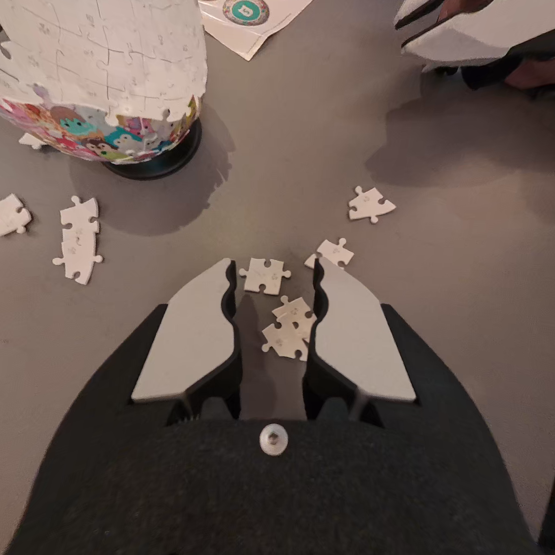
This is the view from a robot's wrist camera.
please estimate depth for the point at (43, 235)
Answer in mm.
182
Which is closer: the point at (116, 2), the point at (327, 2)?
point at (116, 2)
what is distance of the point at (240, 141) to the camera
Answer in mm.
206
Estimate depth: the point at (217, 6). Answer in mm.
230
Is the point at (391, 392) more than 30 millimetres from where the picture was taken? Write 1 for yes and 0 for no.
1
